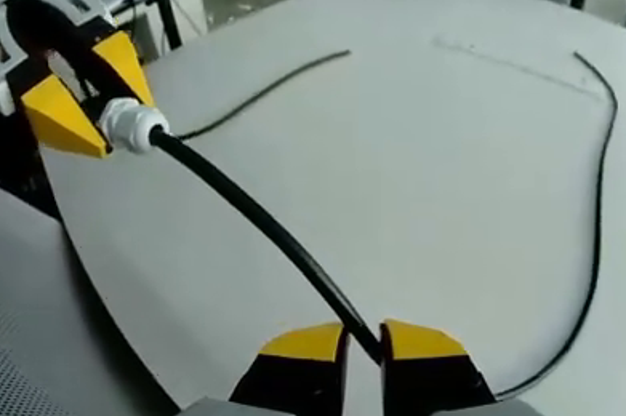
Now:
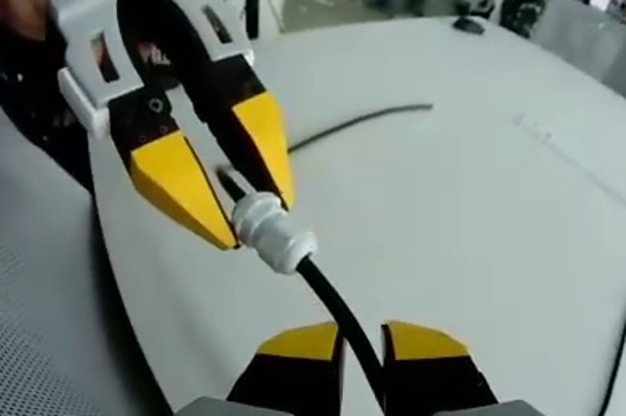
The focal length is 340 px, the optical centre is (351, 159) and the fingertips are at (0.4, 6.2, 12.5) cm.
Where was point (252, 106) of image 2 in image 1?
[108, 44]
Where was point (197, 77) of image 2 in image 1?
[67, 41]
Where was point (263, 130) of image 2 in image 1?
[118, 57]
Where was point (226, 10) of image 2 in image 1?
out of view
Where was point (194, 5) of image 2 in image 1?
out of view
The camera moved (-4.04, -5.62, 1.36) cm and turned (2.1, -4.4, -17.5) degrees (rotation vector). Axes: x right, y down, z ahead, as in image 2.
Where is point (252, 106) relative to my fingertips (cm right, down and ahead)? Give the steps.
In image 1: (108, 44)
Lens distortion: too large to triangulate
Depth ~ 13.2 cm
Right of the camera ~ -4.0 cm
Down from the camera ~ -2.2 cm
From the fingertips = (right, down, depth) - fingertips = (-4.0, -2.2, 13.2) - (0.4, 6.2, 12.5) = (-4.4, -8.4, 0.7) cm
Between the fingers? no
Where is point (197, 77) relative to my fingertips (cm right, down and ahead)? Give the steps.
In image 1: (67, 41)
Lens distortion: too large to triangulate
Depth ~ 13.1 cm
Right of the camera ~ -6.6 cm
Down from the camera ~ -3.5 cm
From the fingertips = (right, down, depth) - fingertips = (-6.6, -3.5, 13.1) - (0.4, 6.2, 12.5) = (-7.0, -9.7, 0.6) cm
Between the fingers? no
